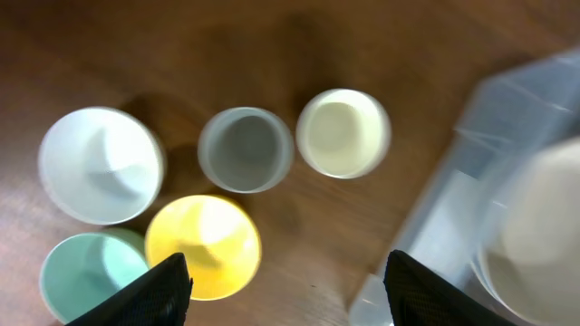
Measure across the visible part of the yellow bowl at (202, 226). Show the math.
Real size ≈ 12.3 cm
Edge pixels: (161, 209), (250, 280)
Size in the image = √((250 - 161)² + (280 - 209)²) = 114 px
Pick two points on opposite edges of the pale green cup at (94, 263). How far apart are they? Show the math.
Real size ≈ 12.3 cm
Edge pixels: (43, 298), (138, 234)
Size in the image = √((138 - 43)² + (298 - 234)²) = 115 px
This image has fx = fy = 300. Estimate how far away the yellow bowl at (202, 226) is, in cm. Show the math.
Distance = focal length · real size / size in the image = 300 · 12.3 / 114 = 32.4 cm
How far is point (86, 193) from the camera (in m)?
0.33
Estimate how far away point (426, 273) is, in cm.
7.5
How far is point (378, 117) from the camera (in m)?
0.26
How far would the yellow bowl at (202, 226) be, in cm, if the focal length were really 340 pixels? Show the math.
Distance = focal length · real size / size in the image = 340 · 12.3 / 114 = 36.7 cm
